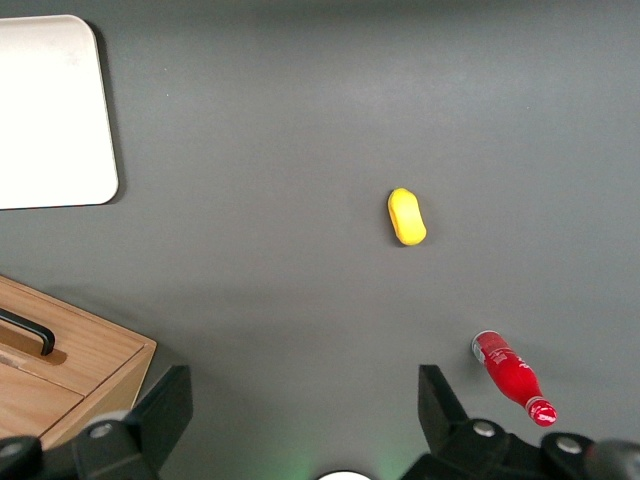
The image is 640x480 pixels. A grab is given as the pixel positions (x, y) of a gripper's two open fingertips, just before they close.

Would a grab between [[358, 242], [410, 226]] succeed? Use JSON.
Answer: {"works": false, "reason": "finger_hits_object"}

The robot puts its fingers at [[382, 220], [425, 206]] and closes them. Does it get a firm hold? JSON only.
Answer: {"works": true}

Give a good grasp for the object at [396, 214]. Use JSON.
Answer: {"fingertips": [[384, 222], [423, 210]]}

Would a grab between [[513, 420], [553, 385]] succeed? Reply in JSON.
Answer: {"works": true}

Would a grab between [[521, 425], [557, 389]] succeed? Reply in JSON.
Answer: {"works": true}

